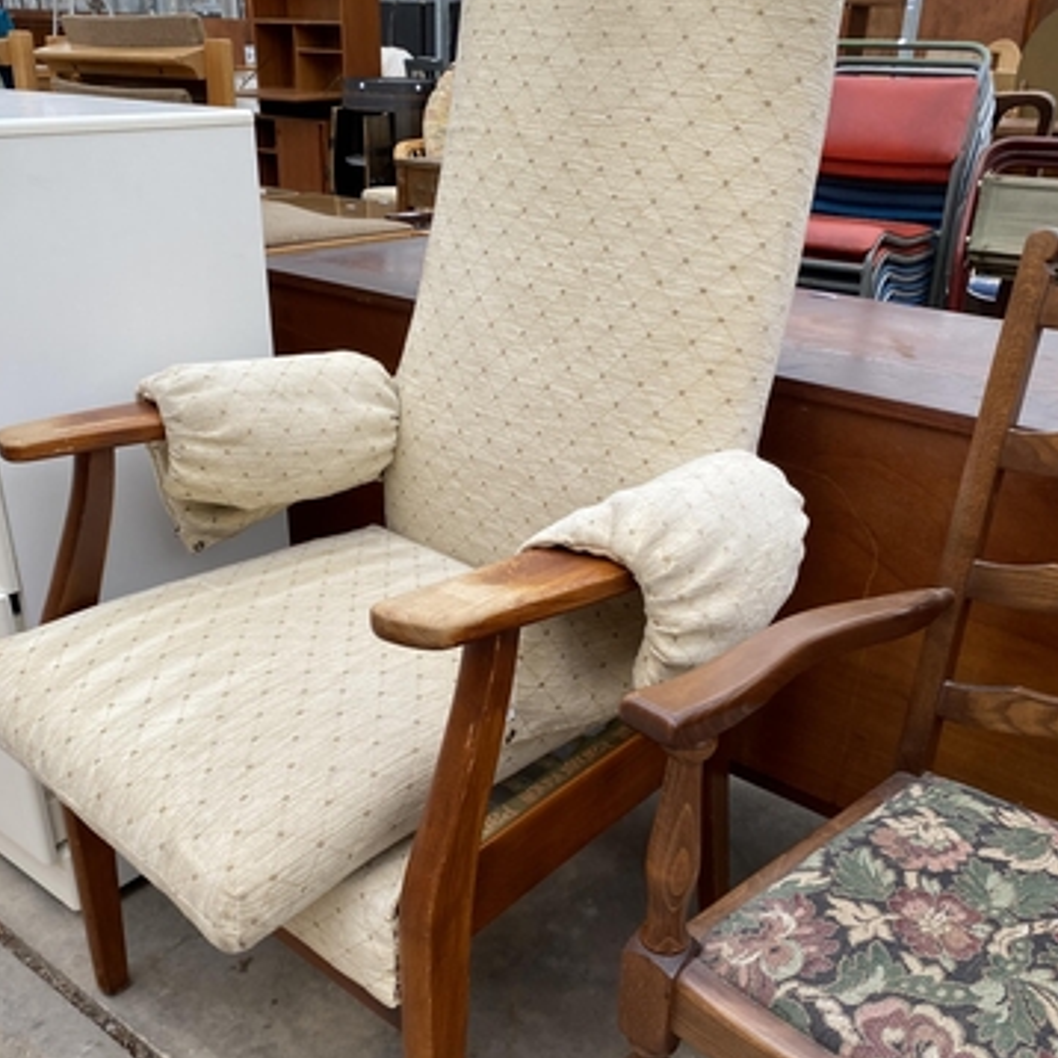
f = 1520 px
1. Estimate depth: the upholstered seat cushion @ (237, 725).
1.33m
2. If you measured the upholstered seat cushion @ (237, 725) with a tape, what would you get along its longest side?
0.49m
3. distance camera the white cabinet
1.64m
